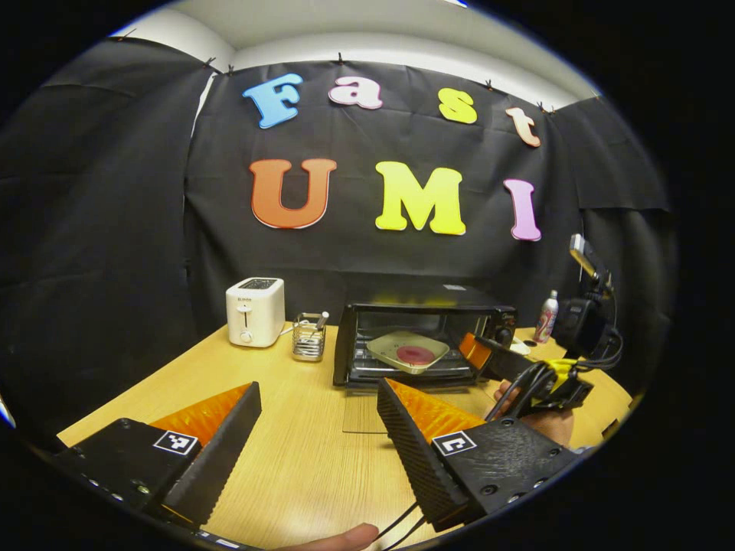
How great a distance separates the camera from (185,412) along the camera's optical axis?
0.07m

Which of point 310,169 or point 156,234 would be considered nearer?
point 156,234

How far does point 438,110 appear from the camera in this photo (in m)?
0.83

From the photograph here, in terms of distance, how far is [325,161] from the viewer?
2.716 ft

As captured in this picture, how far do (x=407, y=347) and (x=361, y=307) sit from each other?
0.624ft

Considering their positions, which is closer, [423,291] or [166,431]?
[166,431]

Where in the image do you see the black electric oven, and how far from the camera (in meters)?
(418, 297), 0.487 meters

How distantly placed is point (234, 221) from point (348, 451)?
2.877 feet

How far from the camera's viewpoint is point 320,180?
836 millimetres

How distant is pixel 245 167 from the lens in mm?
767

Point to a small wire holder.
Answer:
[308,347]

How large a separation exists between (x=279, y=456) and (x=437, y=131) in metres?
1.25

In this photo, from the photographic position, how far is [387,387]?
135mm

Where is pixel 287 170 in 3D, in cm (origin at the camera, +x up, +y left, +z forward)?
(45.3, 28.3, 80.4)

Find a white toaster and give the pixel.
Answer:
[255,311]

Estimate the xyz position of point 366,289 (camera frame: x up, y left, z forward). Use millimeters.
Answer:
(-34, 2, 525)

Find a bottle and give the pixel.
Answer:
(548, 317)

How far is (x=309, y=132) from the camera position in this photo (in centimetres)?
79.1

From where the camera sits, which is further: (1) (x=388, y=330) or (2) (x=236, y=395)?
(1) (x=388, y=330)

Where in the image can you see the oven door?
(373, 409)

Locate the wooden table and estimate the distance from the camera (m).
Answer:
[295,451], 0.252 m

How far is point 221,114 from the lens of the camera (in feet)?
2.22

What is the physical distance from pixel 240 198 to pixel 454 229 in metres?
0.83
